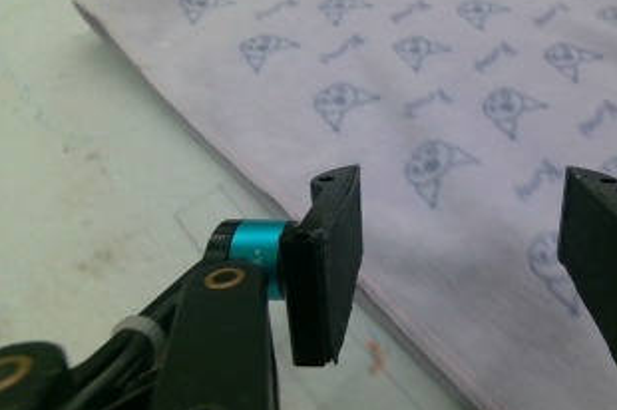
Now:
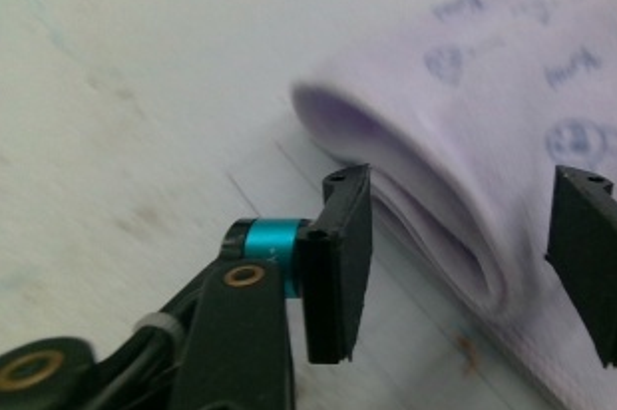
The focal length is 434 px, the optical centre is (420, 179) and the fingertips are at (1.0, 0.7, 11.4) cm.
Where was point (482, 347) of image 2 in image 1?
[390, 348]
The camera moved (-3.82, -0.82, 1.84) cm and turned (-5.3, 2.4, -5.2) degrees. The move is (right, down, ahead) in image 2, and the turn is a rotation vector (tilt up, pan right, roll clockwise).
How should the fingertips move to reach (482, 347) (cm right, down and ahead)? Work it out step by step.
Match in image 1: (390, 348)
Lens distortion: small
With the camera's turn undone = (390, 348) rotated by (5.3, -2.4, 5.2) degrees = (360, 300)
Parallax in x = 360 - 482 = -122 px
Pixels from centre = 360 - 420 = -60 px
Depth = (focal length × move right - pixels from centre × move ahead) / parallax = (434 × (-3.82) - (-60) × 1.84) / (-122) = (-1657.88 - (-110.4)) / (-122) = -1547.48 / (-122) = 12.7 cm
Right of the camera = (x - centre x) × depth / focal length = (482 - 420) × 12.7 / 434 = 1.8 cm
Down from the camera = (y - centre y) × depth / focal length = (347 - 179) × 12.7 / 434 = 4.9 cm
From the fingertips = (right, down, depth) - fingertips = (1.8, 4.9, 12.7) - (1.0, 0.7, 11.4) = (0.8, 4.2, 1.3) cm
Would the fingertips close on that exact spot? no
